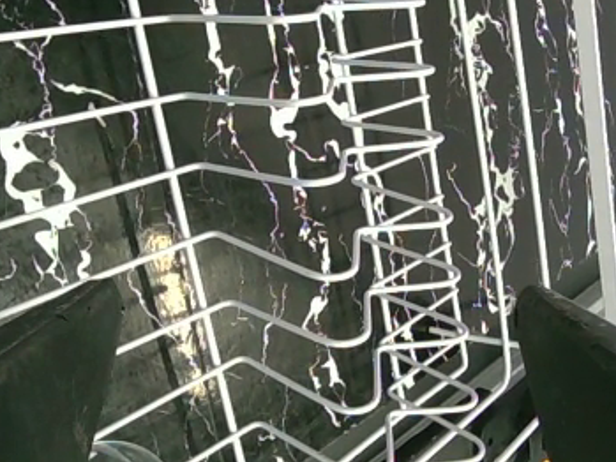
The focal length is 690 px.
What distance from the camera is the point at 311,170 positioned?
360 millimetres

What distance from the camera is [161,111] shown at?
297 mm

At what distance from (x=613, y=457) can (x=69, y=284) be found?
0.734 ft

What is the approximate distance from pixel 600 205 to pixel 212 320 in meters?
0.20

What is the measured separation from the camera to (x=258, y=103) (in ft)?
1.07

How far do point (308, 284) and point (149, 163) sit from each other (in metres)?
0.11

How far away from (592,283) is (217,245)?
0.40 metres

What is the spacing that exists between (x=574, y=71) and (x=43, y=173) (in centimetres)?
44.2

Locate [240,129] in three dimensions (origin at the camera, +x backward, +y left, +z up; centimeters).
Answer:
(-32.7, 3.2, 4.8)

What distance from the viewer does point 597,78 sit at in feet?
1.06

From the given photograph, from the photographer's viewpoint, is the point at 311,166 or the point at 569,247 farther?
the point at 569,247

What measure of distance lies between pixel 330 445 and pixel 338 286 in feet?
0.28

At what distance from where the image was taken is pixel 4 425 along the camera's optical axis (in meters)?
0.10

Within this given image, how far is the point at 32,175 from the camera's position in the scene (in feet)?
0.86

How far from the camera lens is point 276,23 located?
338 mm

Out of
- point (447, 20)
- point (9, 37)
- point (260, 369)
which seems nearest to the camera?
point (9, 37)

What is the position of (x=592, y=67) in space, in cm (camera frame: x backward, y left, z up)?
(-32.3, -13.7, 7.9)

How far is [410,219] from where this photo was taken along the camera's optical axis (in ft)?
1.36

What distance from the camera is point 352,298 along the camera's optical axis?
1.266ft

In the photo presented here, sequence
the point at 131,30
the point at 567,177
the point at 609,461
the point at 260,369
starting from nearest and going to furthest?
1. the point at 609,461
2. the point at 131,30
3. the point at 260,369
4. the point at 567,177

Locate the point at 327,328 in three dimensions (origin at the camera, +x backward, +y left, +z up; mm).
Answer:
(-374, -11, -53)

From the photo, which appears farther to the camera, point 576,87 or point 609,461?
point 576,87

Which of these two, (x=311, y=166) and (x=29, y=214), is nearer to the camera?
(x=29, y=214)
